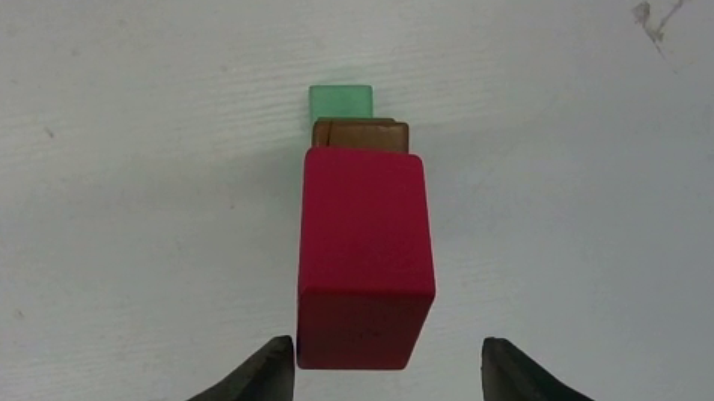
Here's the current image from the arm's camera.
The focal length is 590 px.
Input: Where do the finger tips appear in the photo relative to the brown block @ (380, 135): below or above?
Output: below
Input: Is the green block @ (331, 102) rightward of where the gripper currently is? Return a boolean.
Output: false
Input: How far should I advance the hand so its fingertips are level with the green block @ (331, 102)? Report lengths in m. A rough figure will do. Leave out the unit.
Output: 0.15
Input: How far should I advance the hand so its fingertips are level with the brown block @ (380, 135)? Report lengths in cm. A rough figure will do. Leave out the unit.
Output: 6
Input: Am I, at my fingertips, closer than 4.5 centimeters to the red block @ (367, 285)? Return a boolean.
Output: true
